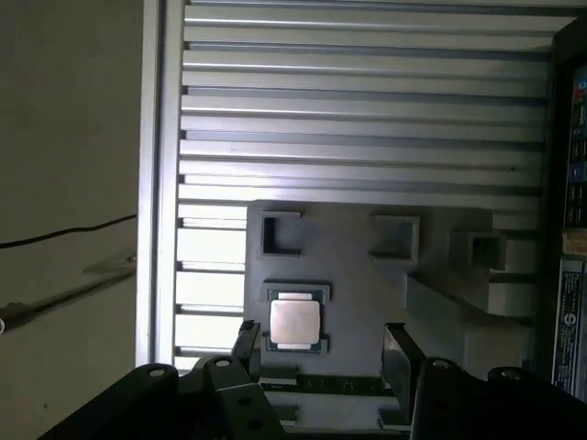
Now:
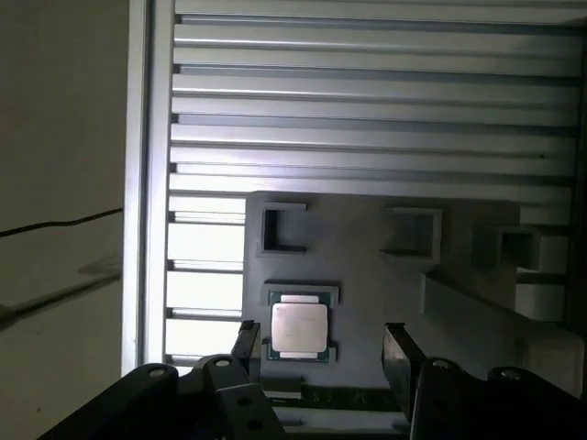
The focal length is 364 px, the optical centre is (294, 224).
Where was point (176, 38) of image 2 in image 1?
[185, 62]
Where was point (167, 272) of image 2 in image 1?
[176, 273]
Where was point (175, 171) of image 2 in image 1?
[184, 182]
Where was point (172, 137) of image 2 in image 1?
[181, 152]
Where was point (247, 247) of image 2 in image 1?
[248, 249]
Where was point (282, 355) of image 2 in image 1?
[279, 346]
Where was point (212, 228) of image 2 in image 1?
[217, 233]
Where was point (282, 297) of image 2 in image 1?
[280, 294]
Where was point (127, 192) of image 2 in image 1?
[141, 201]
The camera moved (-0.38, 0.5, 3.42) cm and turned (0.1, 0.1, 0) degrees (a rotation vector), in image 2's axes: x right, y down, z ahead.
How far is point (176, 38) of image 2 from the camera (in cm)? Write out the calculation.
In image 1: (185, 62)
Lens distortion: small
Corrected for the turn = (185, 62) rotated by (-0.1, -0.1, 0) degrees = (184, 63)
Parallax in y = 63 − 38 = 25 px
Pixels from centre = 63 − 224 = -161 px
Depth = (focal length × move down − pixels from centre × move ahead) ÷ parallax = (364 × 0.5 − (-161) × 3.42) ÷ 25 = (182 − (-550.62)) ÷ 25 = 732.62 ÷ 25 = 29.3 cm
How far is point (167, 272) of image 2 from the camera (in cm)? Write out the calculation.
In image 1: (176, 273)
Lens distortion: small
Corrected for the turn = (176, 273) rotated by (-0.1, -0.1, 0) degrees = (175, 274)
Parallax in x = 175 − 167 = 8 px, too small to triangulate
Depth by eye ≈ 29.7 cm
